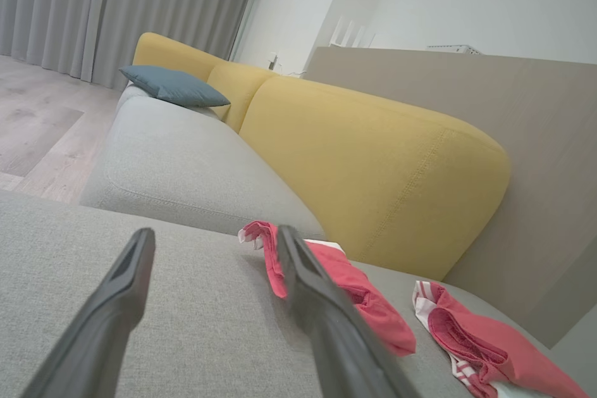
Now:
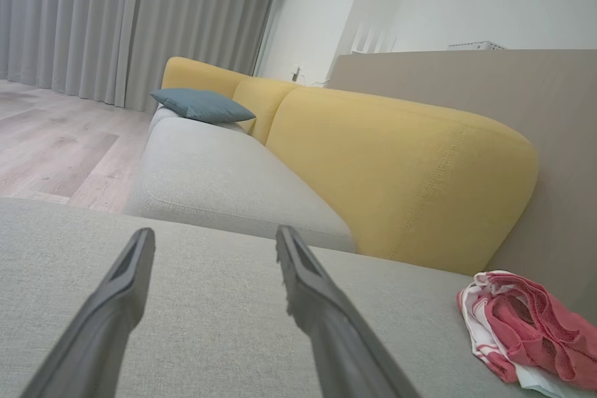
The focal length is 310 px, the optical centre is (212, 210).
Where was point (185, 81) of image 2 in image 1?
[158, 59]
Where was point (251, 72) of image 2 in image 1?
[227, 56]
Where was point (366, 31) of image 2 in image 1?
[346, 24]
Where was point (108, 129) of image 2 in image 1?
[72, 104]
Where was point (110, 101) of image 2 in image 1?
[76, 74]
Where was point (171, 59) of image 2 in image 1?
[144, 35]
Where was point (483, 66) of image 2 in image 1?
[461, 70]
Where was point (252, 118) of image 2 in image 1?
[227, 104]
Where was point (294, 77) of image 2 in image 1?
[271, 65]
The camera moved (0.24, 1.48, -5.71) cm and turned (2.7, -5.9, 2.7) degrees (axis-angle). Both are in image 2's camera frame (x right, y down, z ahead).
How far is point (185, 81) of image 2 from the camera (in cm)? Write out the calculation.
Same point in image 1: (158, 59)
Lens distortion: small
Corrected for the turn = (158, 59) rotated by (-2.7, 5.9, -2.7) degrees = (185, 80)
Parallax in y = 80 - 81 = -1 px, too small to triangulate
Estimated depth ~ 276.9 cm
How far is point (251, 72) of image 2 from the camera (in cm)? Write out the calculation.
Same point in image 1: (227, 56)
Lens distortion: small
Corrected for the turn = (227, 56) rotated by (-2.7, 5.9, -2.7) degrees = (252, 71)
Parallax in x = 252 - 251 = 1 px, too small to triangulate
Estimated depth ~ 361.7 cm
